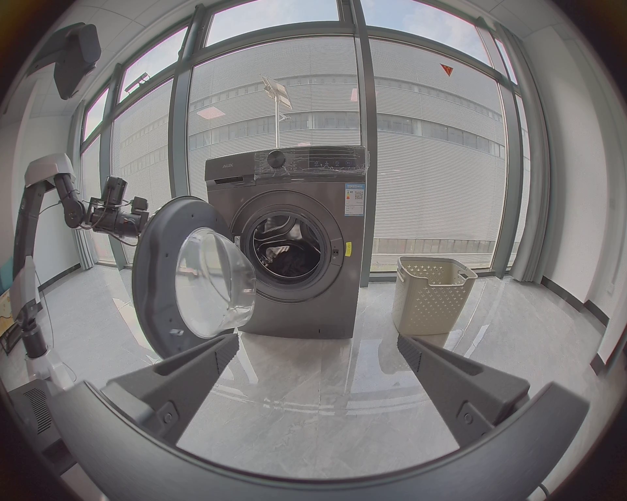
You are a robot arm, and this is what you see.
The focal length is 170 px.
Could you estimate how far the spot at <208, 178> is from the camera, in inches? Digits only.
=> 21.2
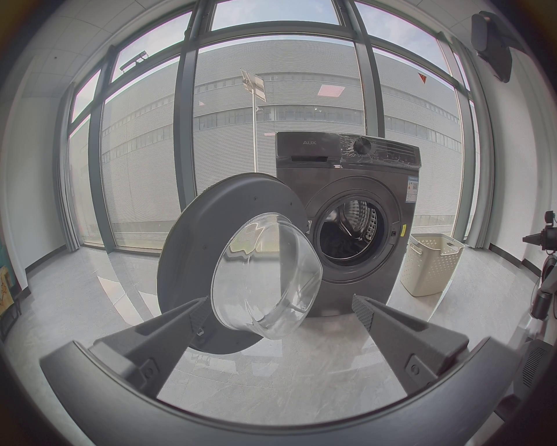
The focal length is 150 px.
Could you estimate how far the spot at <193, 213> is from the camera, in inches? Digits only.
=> 8.1
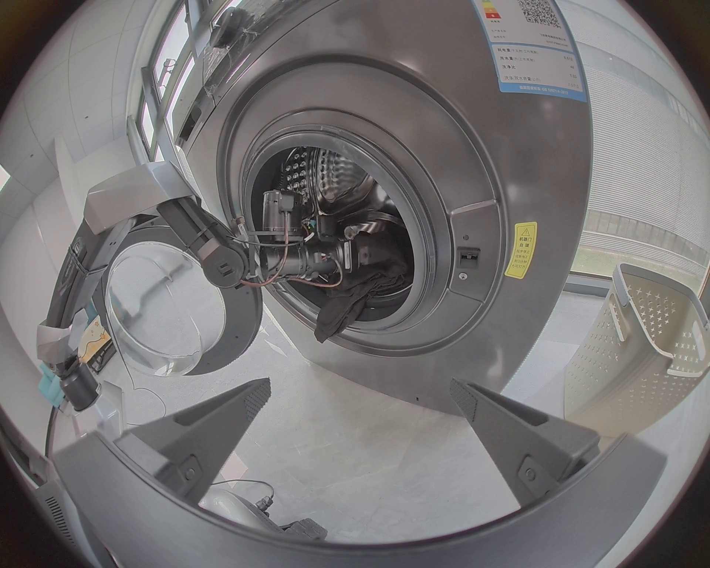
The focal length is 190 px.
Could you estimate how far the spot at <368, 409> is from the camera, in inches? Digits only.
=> 19.2
